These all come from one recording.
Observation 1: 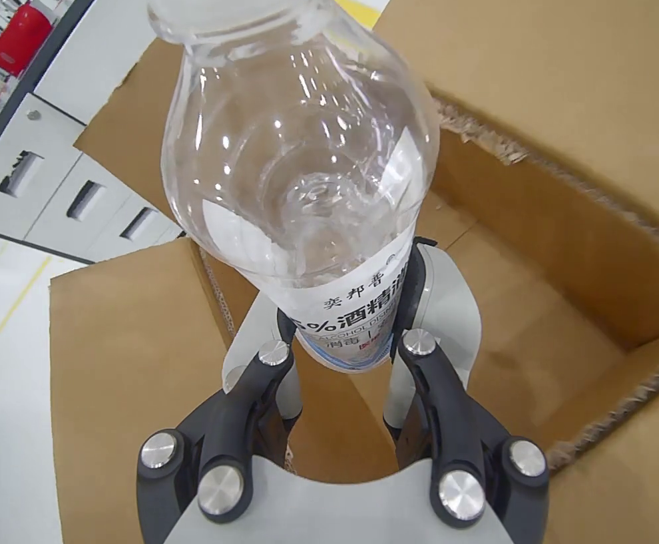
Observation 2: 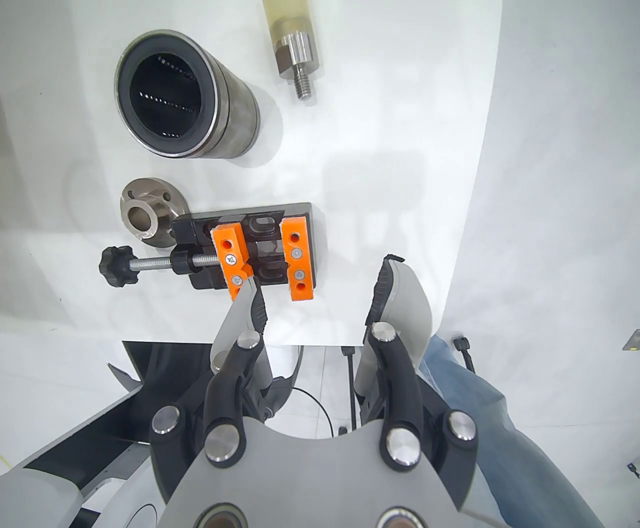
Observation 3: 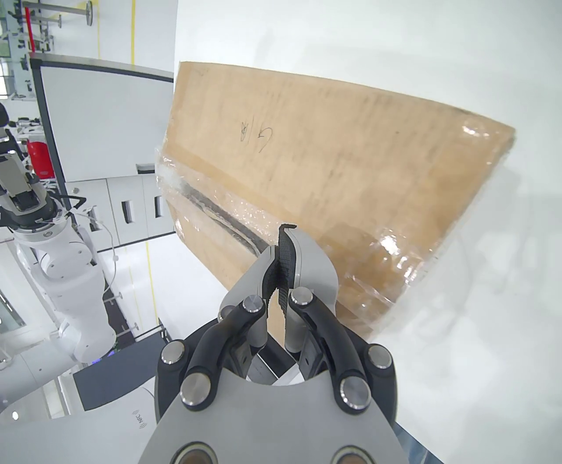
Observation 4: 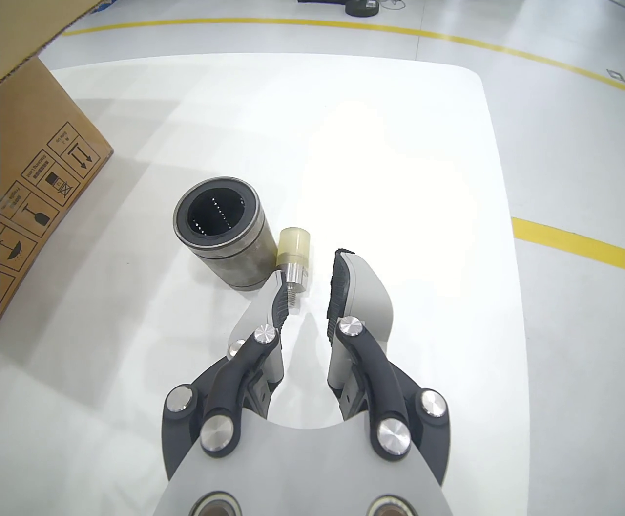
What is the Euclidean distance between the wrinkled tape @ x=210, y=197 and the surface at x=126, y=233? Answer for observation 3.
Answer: approximately 90.0 centimeters
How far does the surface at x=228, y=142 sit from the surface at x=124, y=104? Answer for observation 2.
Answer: approximately 5.0 centimeters
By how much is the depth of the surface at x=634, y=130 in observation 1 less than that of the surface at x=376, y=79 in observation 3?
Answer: 11.3 centimeters
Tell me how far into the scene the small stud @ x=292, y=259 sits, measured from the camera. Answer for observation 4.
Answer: approximately 17.2 centimeters
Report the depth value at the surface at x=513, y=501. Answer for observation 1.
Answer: approximately 6.0 centimeters
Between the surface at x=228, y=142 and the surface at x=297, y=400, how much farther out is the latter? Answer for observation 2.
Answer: approximately 99.1 centimeters
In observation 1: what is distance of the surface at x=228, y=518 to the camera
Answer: approximately 5.7 centimeters
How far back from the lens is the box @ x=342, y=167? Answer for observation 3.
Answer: approximately 13.9 centimeters
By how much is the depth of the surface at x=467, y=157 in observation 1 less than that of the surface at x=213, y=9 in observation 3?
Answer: 16.2 centimeters
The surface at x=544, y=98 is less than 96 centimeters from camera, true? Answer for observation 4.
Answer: no
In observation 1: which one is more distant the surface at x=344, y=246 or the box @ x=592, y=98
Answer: the box @ x=592, y=98
